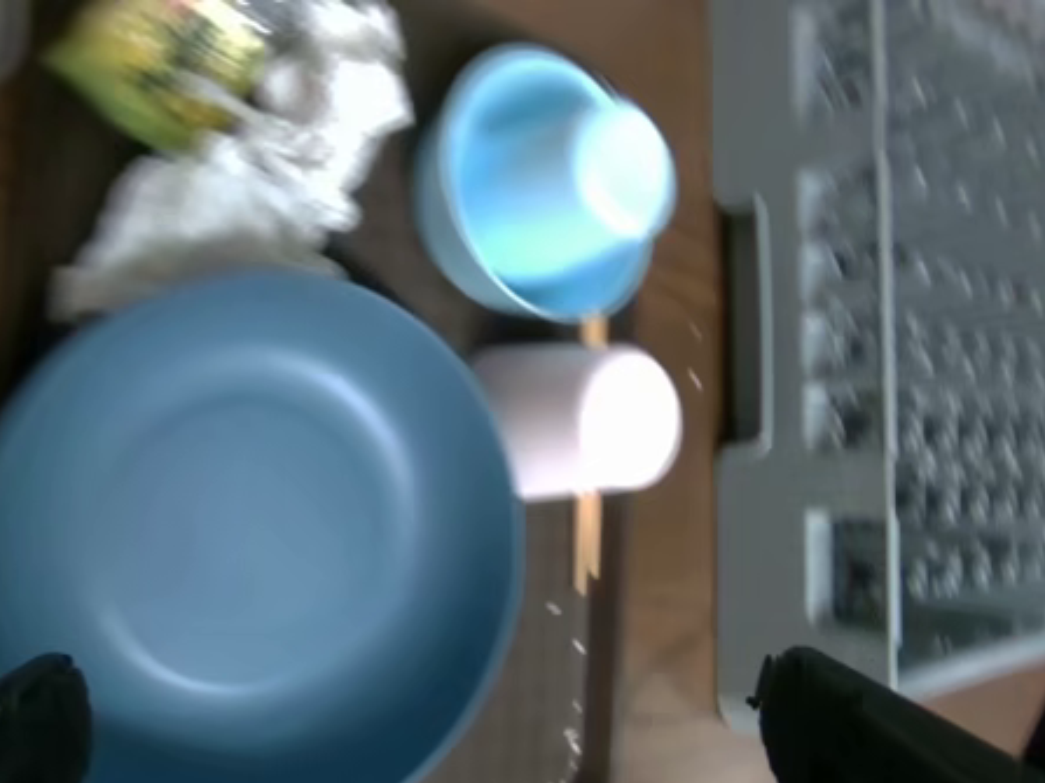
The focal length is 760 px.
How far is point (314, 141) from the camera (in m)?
0.290
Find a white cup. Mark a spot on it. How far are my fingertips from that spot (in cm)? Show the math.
Where the fingertips would meet: at (411, 691), depth ≈ 9.5 cm
White cup: at (587, 410), depth ≈ 29.9 cm
Ahead = object depth − fingertip depth = 29.9 − 9.5 = 20.4 cm
Right of the fingertips ≈ 6.7 cm
Down from the fingertips ≈ -3.9 cm
Total distance = √(ahead² + right² + down²) = √(20.4² + 6.7² + (-3.9)²) = 21.8 cm
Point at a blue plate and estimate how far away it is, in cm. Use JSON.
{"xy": [244, 513], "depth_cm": 30.3}
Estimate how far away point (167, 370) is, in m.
0.280
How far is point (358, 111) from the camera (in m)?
0.281
